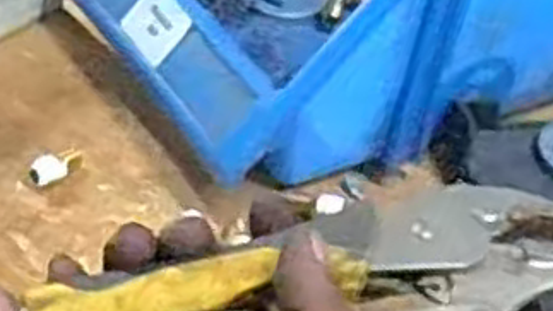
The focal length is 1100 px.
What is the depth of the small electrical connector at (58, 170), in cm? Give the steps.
Edge pixels: (28, 176), (82, 159)
Actual size ≈ 2.6 cm
Size in the image = sqrt((82 - 28)^2 + (176 - 159)^2) = 57 px
Distance from the camera = focal length * actual size / size in the image = 1100 * 2.6 / 57 = 50.2 cm
